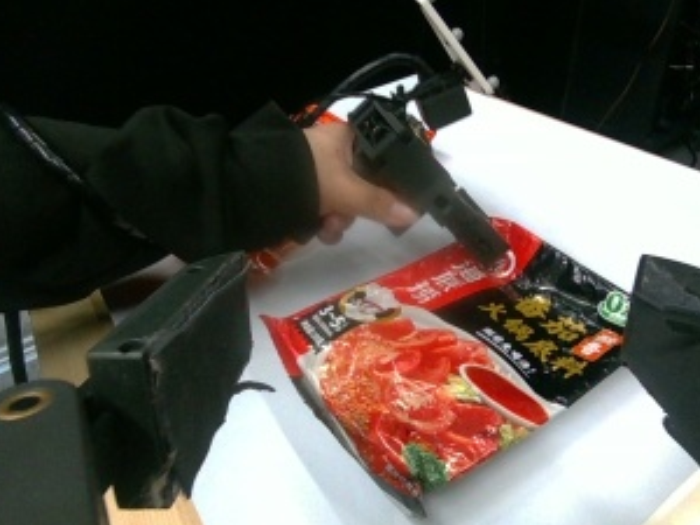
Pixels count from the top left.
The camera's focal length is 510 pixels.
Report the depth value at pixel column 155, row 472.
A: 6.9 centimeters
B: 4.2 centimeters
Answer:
A
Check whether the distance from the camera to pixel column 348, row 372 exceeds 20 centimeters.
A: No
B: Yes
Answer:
B
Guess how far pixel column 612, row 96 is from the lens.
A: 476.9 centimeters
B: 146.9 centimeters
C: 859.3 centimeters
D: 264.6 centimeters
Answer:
B
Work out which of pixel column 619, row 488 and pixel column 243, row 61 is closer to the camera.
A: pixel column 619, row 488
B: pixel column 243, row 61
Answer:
A
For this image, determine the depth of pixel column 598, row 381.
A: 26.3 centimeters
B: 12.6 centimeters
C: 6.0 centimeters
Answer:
A
